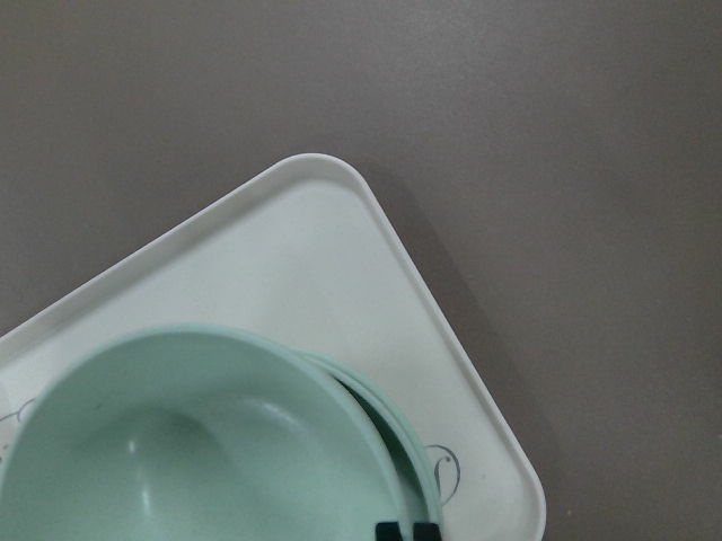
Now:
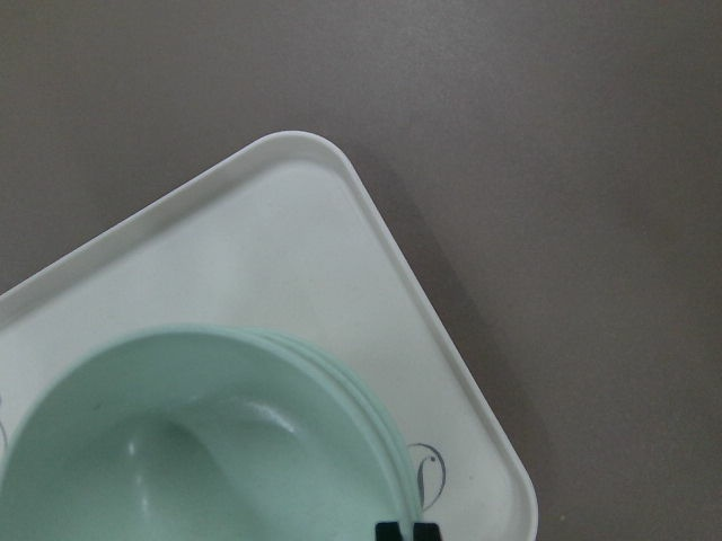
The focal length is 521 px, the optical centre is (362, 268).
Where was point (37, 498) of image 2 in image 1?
[91, 500]
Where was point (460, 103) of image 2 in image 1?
[470, 122]
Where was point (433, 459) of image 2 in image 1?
[448, 459]
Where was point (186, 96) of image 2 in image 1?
[210, 118]
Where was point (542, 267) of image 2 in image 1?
[549, 279]
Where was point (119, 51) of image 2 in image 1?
[145, 76]
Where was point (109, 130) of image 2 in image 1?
[139, 151]
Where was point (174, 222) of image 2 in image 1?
[202, 239]
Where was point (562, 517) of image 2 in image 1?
[569, 513]
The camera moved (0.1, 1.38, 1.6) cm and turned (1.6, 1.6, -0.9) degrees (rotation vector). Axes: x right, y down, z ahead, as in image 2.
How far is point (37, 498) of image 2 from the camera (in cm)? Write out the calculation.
In image 1: (91, 500)
Lens distortion: small
Corrected for the turn = (91, 500) rotated by (-1.6, -1.6, 0.9) degrees = (65, 517)
Shift in x = 65 - 37 = 28 px
Pixels from centre = 65 - 362 = -297 px
Depth = (focal length × move right - pixels from centre × move ahead) / shift = (521 × 0.1 - (-297) × 1.6) / 28 = (52.1 - (-475.2)) / 28 = 527.3 / 28 = 18.8 cm
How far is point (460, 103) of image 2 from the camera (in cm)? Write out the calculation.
In image 1: (470, 122)
Lens distortion: small
Corrected for the turn = (470, 122) rotated by (-1.6, -1.6, 0.9) degrees = (456, 140)
Shift in y = 140 - 103 = 37 px
Pixels from centre = 140 - 268 = -128 px
Depth = (focal length × move down - pixels from centre × move ahead) / shift = (521 × 1.38 - (-128) × 1.6) / 37 = (718.98 - (-204.8)) / 37 = 923.78 / 37 = 25.0 cm
